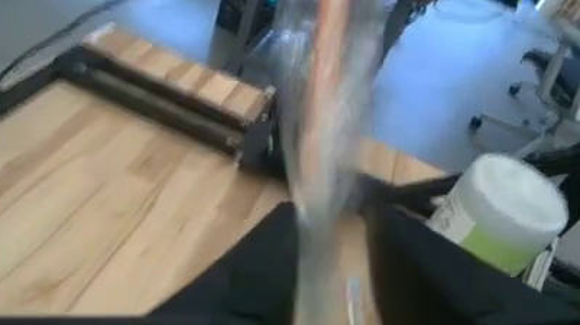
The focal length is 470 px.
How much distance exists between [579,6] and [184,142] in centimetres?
482.5

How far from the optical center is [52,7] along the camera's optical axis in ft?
7.939

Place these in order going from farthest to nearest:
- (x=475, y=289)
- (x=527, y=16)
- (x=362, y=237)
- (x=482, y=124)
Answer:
(x=527, y=16) > (x=482, y=124) > (x=362, y=237) > (x=475, y=289)

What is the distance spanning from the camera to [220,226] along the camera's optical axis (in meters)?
0.607

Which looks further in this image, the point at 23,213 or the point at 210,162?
the point at 210,162

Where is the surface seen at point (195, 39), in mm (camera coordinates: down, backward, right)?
(-688, -2588, -525)

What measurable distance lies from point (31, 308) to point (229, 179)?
0.950 feet

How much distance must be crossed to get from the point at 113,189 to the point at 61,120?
14.9 cm

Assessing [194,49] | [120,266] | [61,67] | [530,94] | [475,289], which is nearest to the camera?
[475,289]

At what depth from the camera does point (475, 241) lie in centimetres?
47.4

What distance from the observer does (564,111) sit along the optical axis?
2.174 meters

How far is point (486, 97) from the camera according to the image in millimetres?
3186

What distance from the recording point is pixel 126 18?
101.00 inches

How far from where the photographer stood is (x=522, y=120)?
10.178ft

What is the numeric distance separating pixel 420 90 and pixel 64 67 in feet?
8.487

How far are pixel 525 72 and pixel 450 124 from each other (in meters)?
1.433

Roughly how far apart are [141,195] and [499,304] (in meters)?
0.586

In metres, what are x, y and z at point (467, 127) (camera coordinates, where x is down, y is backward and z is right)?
(-0.211, -2.807, 1.074)

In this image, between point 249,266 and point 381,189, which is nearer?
point 249,266

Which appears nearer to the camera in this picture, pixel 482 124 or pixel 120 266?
pixel 120 266

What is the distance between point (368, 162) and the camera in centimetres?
79.1

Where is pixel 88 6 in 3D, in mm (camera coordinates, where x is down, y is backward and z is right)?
(-862, -2538, -1109)

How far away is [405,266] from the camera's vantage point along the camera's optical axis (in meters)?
0.081
